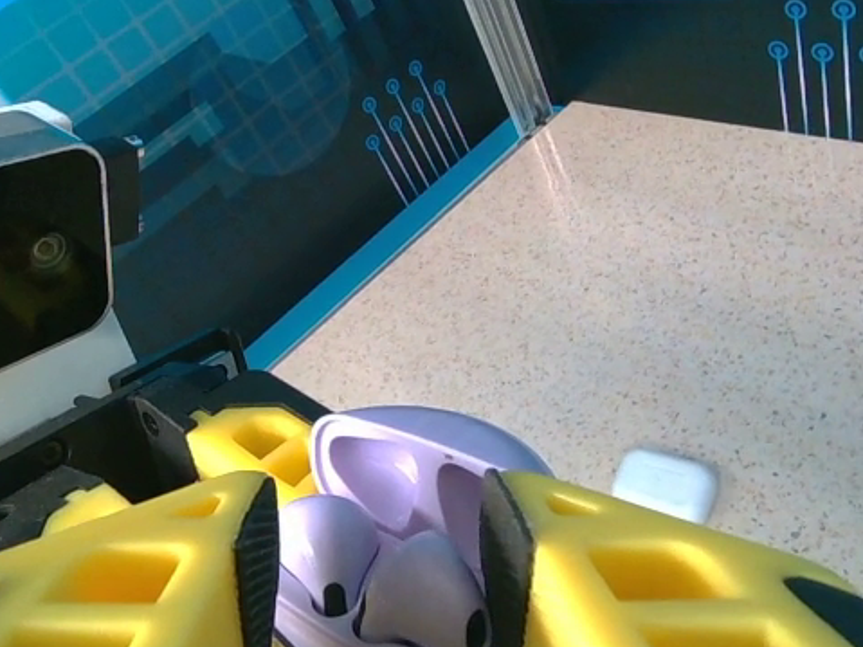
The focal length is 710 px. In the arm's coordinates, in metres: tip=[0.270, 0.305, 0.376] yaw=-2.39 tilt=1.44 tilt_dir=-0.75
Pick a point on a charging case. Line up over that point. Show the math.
Charging case: at (411, 464)
Going straight down, the gripper lands at: (415, 555)
Gap right in the image ≈ 0.000 m
Gap up in the image ≈ 0.015 m
Image right, in the arm's axes = (cos(yaw), sin(yaw)) = (cos(-2.39), sin(-2.39)) = (-0.731, -0.683)
Image up, in the arm's axes = (-sin(yaw), cos(yaw)) = (0.683, -0.731)
Move = gap right × image right + gap up × image up = 0.000 × (-0.731, -0.683) + 0.015 × (0.683, -0.731) = (0.010, -0.011) m
New position = tip + move = (0.270, 0.305) + (0.010, -0.011) = (0.280, 0.294) m
Distance to move = √(0.010² + (-0.011)²) = 0.015 m
Lined up already (within 0.02 m)? 0.015 < 0.02, so yes
